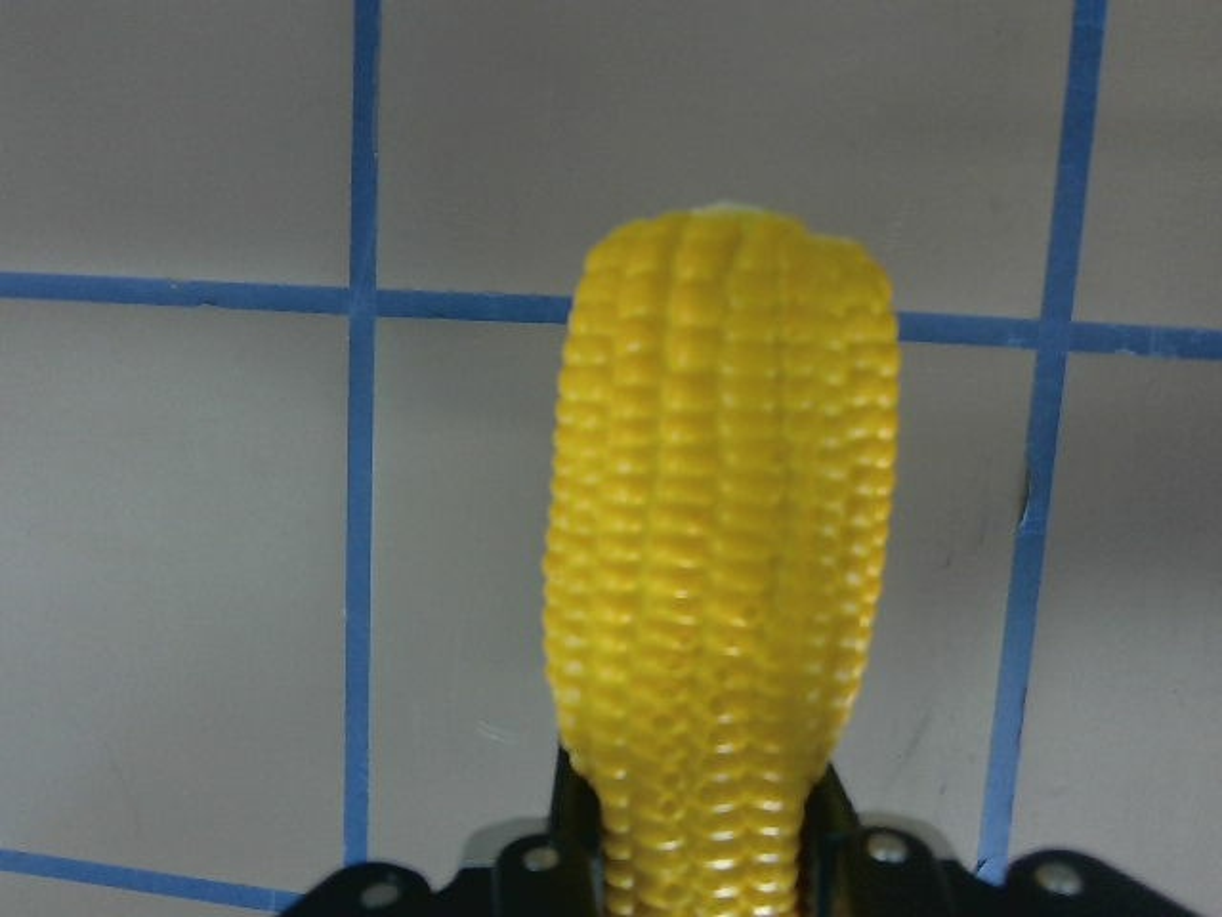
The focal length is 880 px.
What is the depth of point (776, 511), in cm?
11.7
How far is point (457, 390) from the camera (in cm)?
31.9
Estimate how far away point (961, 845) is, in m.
0.32
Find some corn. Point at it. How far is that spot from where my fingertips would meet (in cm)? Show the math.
Where the fingertips would meet: pixel (684, 778), depth ≈ 16.0 cm
Corn: pixel (722, 469), depth ≈ 11.7 cm
Forward = object depth - fingertip depth = 11.7 - 16.0 = -4.3 cm
Right of the fingertips ≈ 0.2 cm
Down from the fingertips ≈ -5.7 cm
Distance = √(forward² + right² + down²) = √((-4.3)² + 0.2² + (-5.7)²) = 7.1 cm
